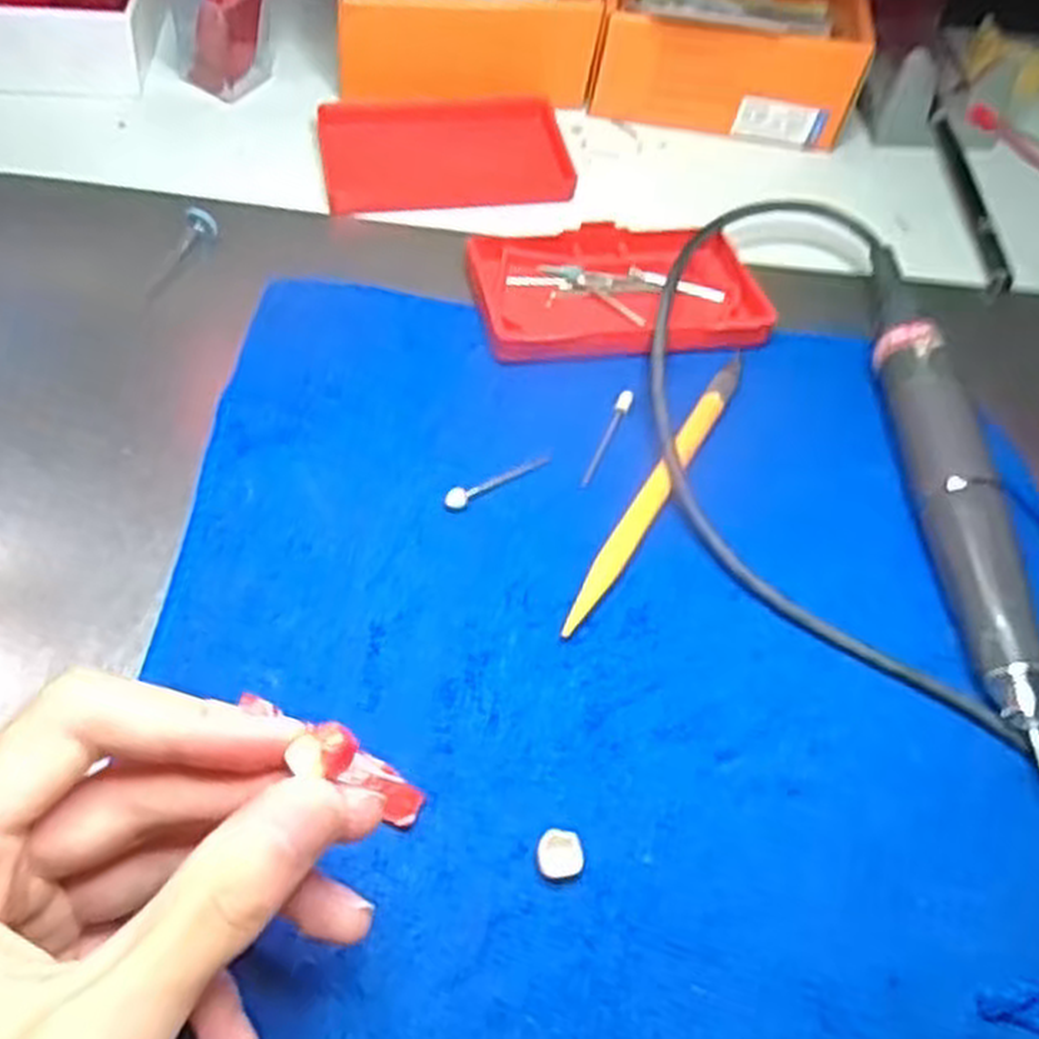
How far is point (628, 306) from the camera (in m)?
0.398
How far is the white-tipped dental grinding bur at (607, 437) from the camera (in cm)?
36.4
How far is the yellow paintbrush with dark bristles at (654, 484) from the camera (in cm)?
35.0
